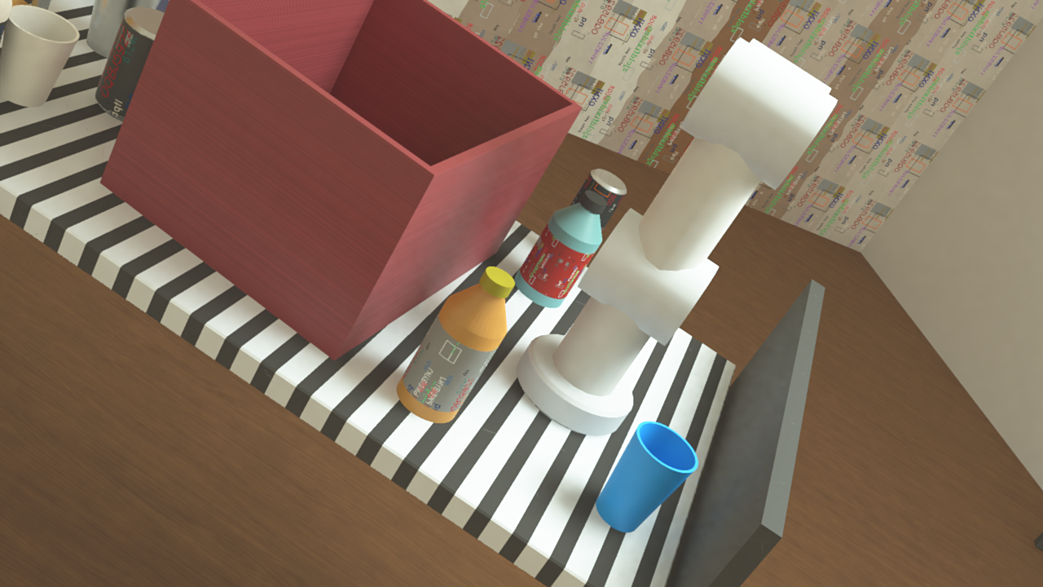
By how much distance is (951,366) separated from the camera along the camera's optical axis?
14.656 ft

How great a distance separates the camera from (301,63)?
52.71 inches

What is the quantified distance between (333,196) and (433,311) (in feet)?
0.831

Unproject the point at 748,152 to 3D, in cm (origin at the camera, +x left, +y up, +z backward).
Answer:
(-20.9, 13.0, -105.9)

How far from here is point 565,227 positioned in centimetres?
135.2

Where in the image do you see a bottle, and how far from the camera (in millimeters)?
(456, 349), 1054 millimeters

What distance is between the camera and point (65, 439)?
6.453 ft

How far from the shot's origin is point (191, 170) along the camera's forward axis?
1.095 m

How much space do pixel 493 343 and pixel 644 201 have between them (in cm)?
327.9

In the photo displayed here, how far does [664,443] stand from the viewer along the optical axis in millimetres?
1117

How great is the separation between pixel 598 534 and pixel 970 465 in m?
3.098

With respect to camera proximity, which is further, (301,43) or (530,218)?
(530,218)

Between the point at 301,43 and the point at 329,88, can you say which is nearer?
the point at 301,43

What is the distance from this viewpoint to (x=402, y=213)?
40.25 inches

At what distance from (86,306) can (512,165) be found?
134.9cm

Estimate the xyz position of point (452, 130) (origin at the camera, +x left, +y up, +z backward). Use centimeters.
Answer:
(8.5, 20.0, -141.3)

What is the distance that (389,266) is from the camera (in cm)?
105.9

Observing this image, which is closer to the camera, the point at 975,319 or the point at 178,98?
the point at 178,98
